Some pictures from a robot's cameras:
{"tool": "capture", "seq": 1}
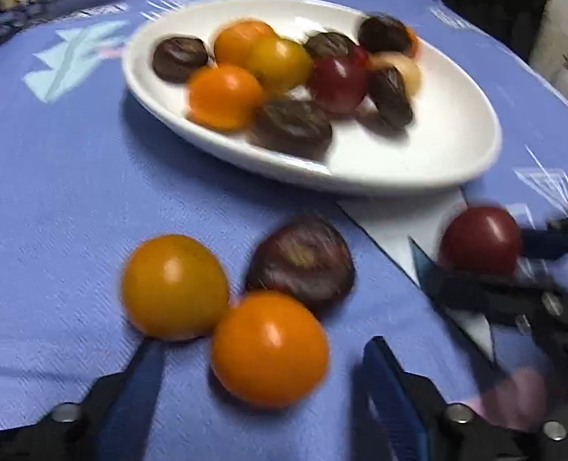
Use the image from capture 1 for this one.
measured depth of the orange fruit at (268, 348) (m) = 0.095
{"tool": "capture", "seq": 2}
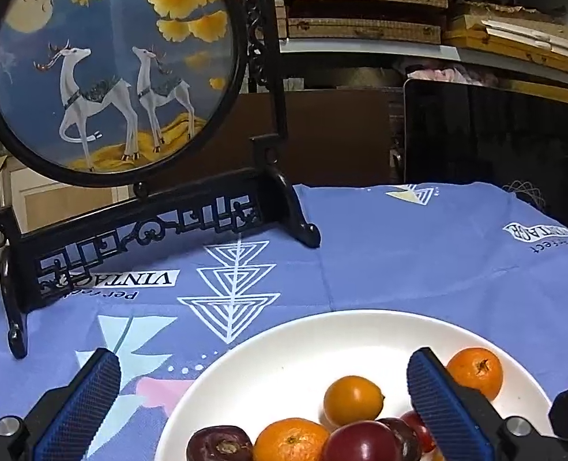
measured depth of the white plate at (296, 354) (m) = 0.255
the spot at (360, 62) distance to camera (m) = 1.117
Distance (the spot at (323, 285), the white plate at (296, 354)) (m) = 0.127
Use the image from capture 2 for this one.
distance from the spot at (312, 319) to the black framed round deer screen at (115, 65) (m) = 0.319
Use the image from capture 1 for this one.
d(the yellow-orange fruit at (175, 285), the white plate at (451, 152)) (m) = 0.188
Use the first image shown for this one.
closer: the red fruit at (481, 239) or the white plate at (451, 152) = red fruit
